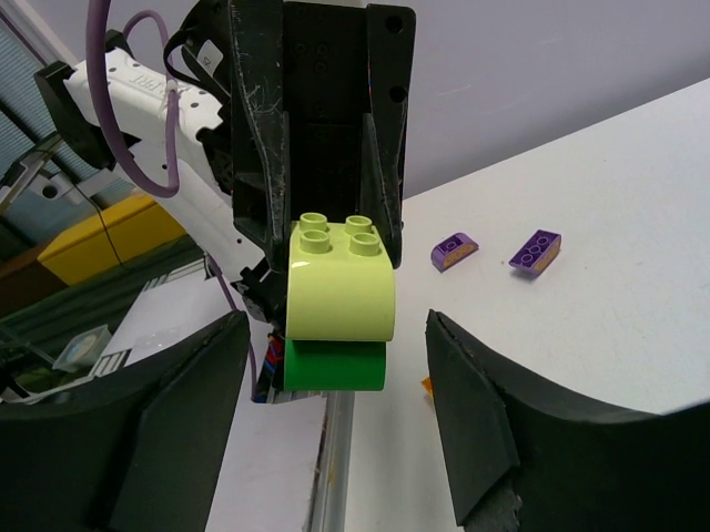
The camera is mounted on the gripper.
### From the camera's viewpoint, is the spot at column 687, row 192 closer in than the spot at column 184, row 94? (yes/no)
No.

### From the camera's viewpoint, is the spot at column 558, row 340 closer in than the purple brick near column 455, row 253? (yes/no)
Yes.

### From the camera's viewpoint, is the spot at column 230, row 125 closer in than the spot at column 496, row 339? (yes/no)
Yes.

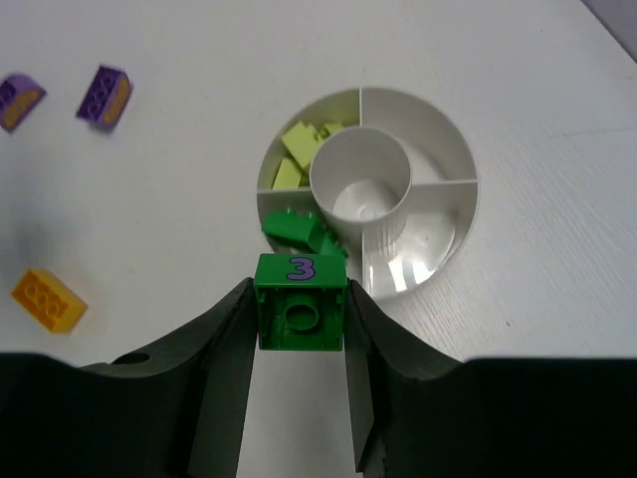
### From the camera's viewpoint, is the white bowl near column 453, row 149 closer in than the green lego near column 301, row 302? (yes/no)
No.

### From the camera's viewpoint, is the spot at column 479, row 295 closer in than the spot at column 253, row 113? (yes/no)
Yes.

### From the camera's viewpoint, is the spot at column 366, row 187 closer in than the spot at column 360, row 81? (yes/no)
Yes.

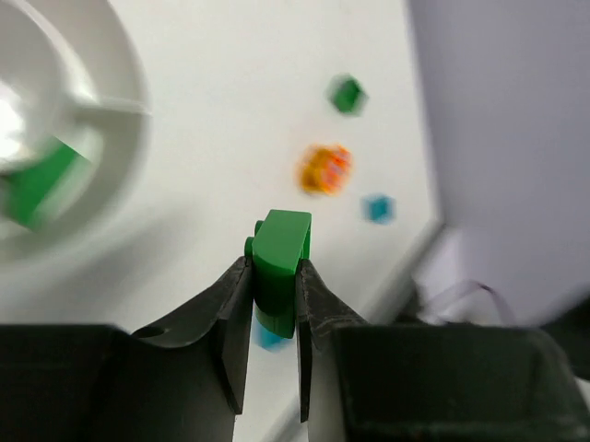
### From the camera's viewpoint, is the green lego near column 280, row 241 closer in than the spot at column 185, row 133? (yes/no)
Yes.

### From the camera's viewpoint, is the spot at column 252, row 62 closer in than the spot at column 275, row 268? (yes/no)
No.

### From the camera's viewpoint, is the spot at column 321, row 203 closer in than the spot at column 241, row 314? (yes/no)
No.

